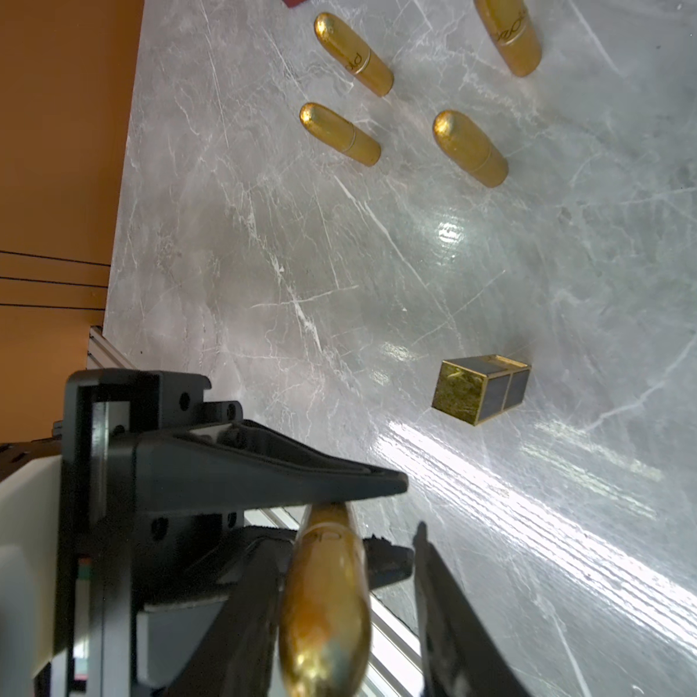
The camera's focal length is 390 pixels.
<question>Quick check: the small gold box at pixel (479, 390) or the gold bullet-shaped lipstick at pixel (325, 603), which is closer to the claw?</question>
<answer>the gold bullet-shaped lipstick</answer>
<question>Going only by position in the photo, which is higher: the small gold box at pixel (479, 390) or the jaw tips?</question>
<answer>the small gold box at pixel (479, 390)</answer>
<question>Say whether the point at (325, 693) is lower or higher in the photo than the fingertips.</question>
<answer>lower</answer>
